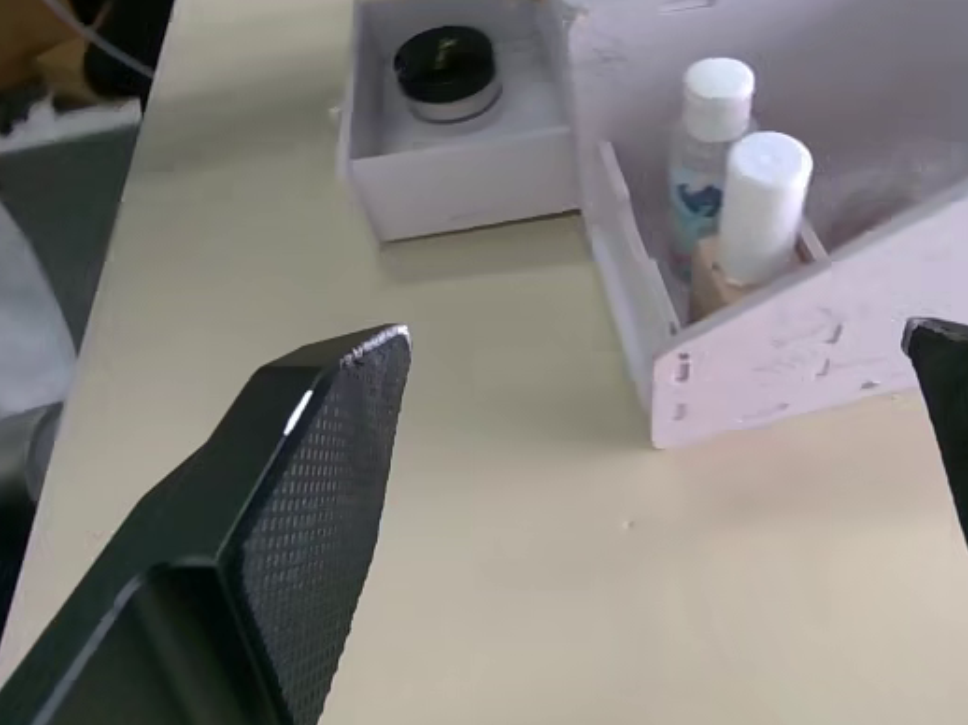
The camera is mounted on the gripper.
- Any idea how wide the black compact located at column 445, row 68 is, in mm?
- Approximately 49 millimeters.
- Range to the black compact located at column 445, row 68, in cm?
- It's roughly 37.1 centimeters from the lens.
